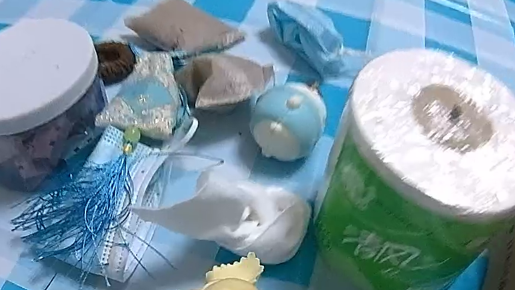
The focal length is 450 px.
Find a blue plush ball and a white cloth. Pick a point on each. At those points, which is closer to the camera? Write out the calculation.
Blue plush ball: at (288, 118), depth ≈ 25.0 cm
White cloth: at (252, 217), depth ≈ 22.6 cm
Compare the depths: 22.6 < 25.0
Closer to the camera: white cloth
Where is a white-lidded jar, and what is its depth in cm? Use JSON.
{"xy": [26, 103], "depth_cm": 22.3}
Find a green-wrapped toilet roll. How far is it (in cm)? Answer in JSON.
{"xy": [427, 169], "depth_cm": 15.9}
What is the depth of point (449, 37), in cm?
36.4
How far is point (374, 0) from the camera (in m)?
0.394
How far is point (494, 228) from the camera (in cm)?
15.9
